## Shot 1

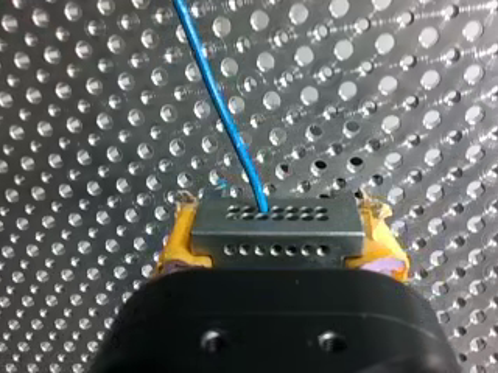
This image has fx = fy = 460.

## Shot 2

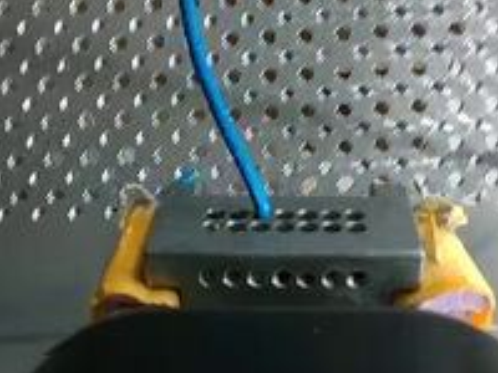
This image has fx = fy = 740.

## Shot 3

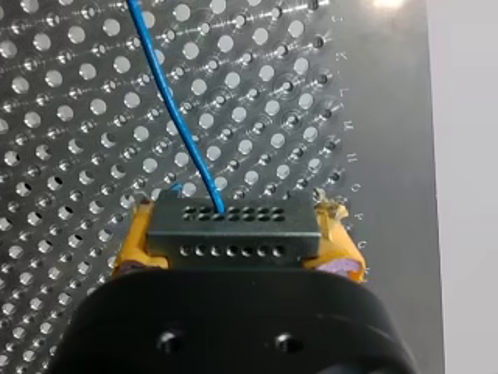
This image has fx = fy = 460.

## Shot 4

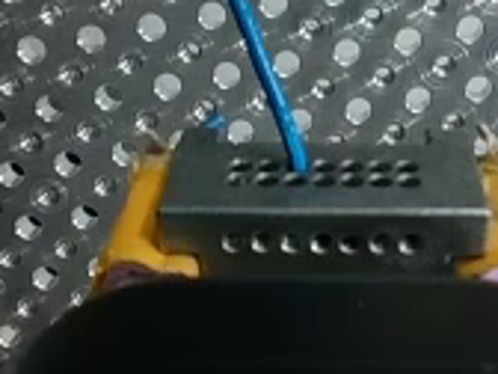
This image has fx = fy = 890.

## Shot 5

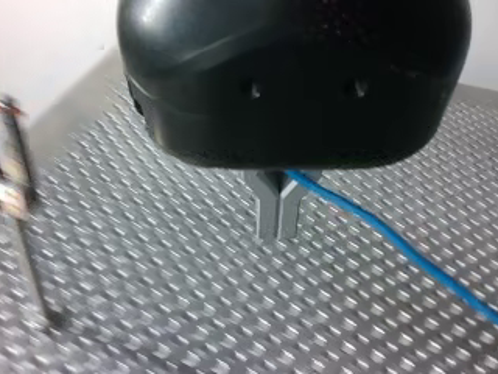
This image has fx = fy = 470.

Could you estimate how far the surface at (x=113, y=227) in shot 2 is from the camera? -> ~41.6cm.
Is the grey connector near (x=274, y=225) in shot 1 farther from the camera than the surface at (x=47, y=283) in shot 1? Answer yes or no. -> No.
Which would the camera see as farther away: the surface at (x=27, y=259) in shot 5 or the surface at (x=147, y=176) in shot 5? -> The surface at (x=147, y=176) in shot 5.
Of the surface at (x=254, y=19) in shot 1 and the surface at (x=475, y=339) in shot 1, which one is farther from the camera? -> The surface at (x=475, y=339) in shot 1.
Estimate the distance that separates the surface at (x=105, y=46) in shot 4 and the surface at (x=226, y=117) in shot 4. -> ~4.5cm.
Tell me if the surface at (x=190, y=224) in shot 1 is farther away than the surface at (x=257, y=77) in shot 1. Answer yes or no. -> No.
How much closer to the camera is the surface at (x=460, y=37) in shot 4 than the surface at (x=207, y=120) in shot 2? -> 12.9cm.
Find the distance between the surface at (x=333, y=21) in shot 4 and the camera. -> ~27.8cm.
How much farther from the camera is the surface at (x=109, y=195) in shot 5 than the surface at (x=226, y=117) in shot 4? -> 12.2cm.
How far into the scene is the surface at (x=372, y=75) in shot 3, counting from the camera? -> ~27.2cm.
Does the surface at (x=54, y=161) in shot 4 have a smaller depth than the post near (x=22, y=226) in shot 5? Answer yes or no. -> No.
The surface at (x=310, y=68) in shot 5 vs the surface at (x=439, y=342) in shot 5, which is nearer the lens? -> The surface at (x=310, y=68) in shot 5.
